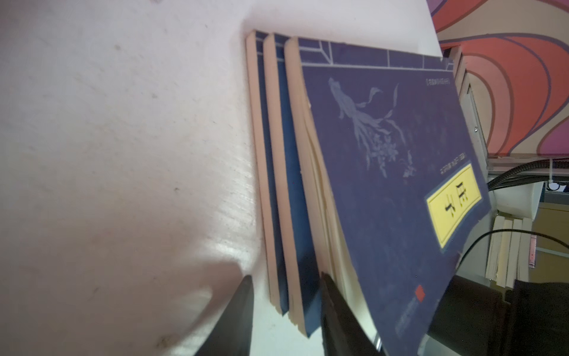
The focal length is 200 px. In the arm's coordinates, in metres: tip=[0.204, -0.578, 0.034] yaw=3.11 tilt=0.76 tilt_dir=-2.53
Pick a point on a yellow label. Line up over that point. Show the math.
Yellow label: at (455, 198)
Where the gripper would land: (285, 287)
Error right in the picture ≈ 0.152 m
Error up in the picture ≈ 0.030 m
Picture right, in the arm's axes = (cos(yaw), sin(yaw)) = (cos(3.11), sin(3.11)) = (-1.000, 0.032)
Picture up, in the arm's axes = (-sin(yaw), cos(yaw)) = (-0.032, -1.000)
Move = error right × picture right + error up × picture up = 0.152 × (-1.000, 0.032) + 0.030 × (-0.032, -1.000) = (-0.153, -0.025) m
New position = tip + move = (0.204, -0.578) + (-0.153, -0.025) = (0.051, -0.603) m
Distance to move = √((-0.153)² + (-0.025)²) = 0.155 m
Lined up to begin with (within 0.02 m)? 0.155 ≥ 0.02, so no
